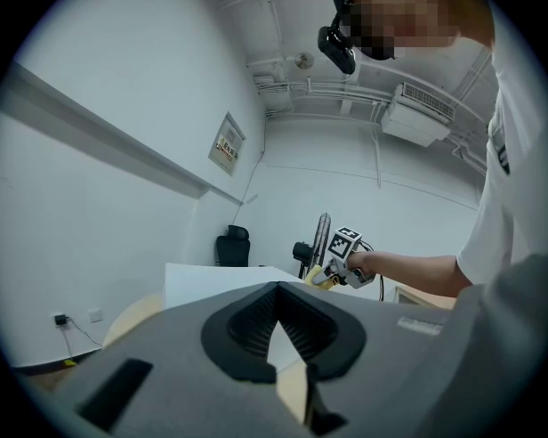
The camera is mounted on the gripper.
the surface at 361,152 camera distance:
165 centimeters.
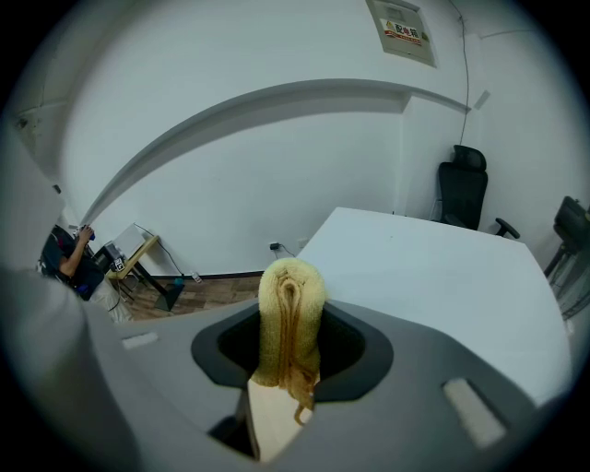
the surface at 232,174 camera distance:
92 centimeters.
